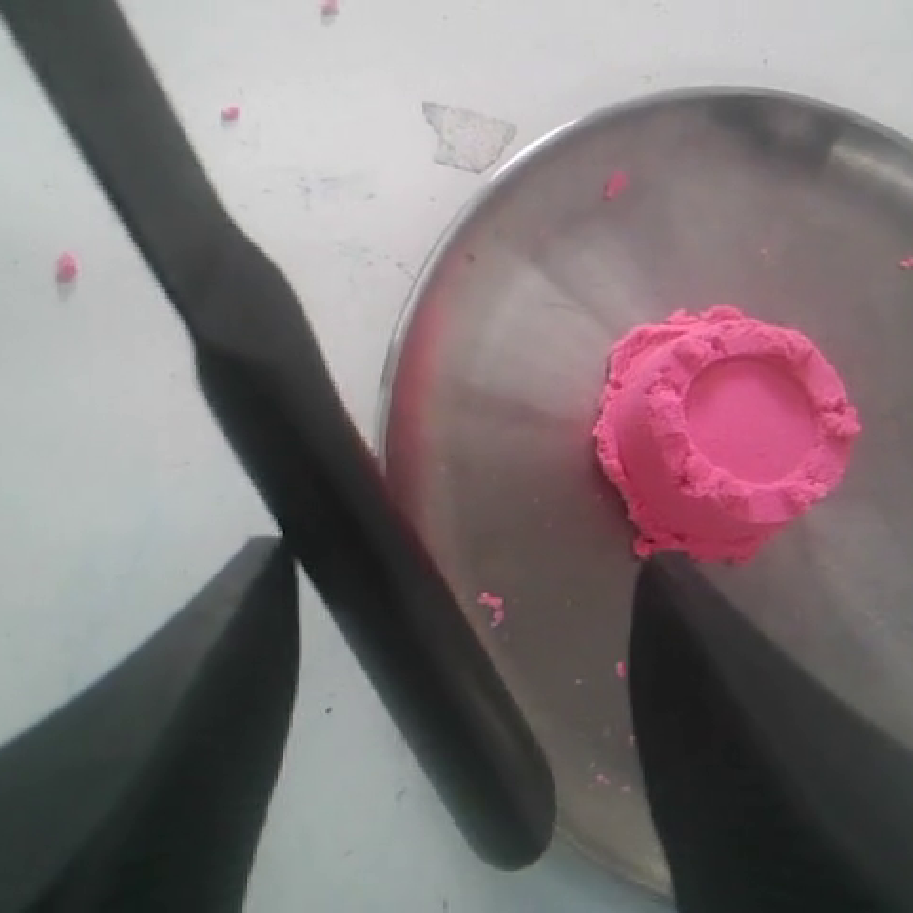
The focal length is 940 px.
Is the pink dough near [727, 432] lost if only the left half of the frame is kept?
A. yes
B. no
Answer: A
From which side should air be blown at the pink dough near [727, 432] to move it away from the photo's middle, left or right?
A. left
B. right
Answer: A
